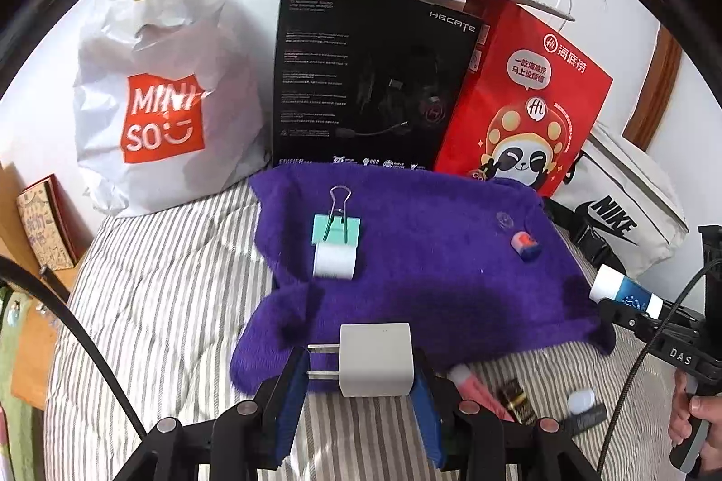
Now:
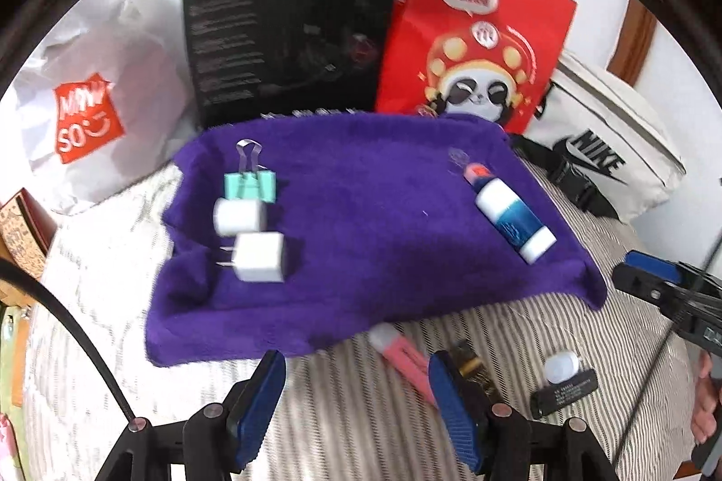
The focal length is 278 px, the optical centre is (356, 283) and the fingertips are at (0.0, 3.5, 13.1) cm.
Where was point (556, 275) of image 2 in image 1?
[577, 327]
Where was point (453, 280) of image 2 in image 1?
[499, 328]
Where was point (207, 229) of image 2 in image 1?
[300, 266]
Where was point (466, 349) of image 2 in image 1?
[515, 385]
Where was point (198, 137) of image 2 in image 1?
[272, 167]
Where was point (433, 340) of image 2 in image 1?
[491, 378]
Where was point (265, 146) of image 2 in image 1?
[352, 194]
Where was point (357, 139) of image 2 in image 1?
[421, 194]
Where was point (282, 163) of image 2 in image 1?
[358, 209]
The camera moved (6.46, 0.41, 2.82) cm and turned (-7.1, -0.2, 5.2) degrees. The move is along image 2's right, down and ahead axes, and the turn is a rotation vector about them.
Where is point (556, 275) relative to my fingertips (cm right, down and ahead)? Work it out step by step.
Same point in image 1: (577, 327)
Lens distortion: too large to triangulate
Estimated depth: about 17.6 cm
Right of the camera: about 15.5 cm
Down from the camera: about -0.6 cm
Offset = (right, down, depth) - fingertips = (15.5, -0.6, 17.6) - (0.0, 3.5, 13.1) = (15.5, -4.1, 4.5) cm
Between the fingers? no
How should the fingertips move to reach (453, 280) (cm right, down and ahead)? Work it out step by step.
Same point in image 1: (499, 328)
Lens distortion: too large to triangulate
Estimated depth: about 15.8 cm
Right of the camera: about 5.7 cm
Down from the camera: about -0.2 cm
Offset = (right, down, depth) - fingertips = (5.7, -0.2, 15.8) - (0.0, 3.5, 13.1) = (5.7, -3.7, 2.7) cm
Between the fingers? no
